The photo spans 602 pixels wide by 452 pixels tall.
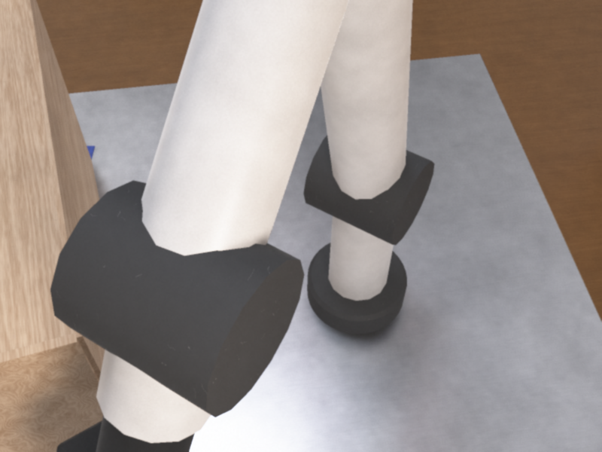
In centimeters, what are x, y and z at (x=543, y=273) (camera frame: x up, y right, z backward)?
(-5.2, 27.0, -78.9)

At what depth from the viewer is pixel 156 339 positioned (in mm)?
297

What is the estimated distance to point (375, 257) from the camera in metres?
0.665

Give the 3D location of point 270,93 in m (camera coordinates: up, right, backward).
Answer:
(0.055, -0.013, -0.295)

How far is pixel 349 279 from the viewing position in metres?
0.698

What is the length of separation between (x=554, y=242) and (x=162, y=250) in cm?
62.0

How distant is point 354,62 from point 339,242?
0.261 meters

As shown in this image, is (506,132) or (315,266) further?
(506,132)

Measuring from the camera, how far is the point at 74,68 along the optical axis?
1.893 m

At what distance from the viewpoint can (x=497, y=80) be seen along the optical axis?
1.872 metres

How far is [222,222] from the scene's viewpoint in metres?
0.302

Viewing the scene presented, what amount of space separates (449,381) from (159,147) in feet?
1.594

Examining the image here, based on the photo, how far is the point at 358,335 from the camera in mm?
741

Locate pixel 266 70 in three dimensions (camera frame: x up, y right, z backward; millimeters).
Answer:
(64, -14, -292)

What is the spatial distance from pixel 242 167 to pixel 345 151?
239 millimetres

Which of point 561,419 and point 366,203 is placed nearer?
point 366,203

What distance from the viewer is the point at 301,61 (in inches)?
11.73

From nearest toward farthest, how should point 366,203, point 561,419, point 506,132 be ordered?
point 366,203, point 561,419, point 506,132

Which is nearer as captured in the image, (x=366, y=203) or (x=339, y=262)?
(x=366, y=203)

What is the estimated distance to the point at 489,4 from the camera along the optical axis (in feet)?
6.780

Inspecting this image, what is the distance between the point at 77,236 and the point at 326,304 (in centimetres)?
43.7

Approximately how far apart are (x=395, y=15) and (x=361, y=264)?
0.312 metres

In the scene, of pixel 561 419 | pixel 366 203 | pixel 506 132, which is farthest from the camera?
pixel 506 132
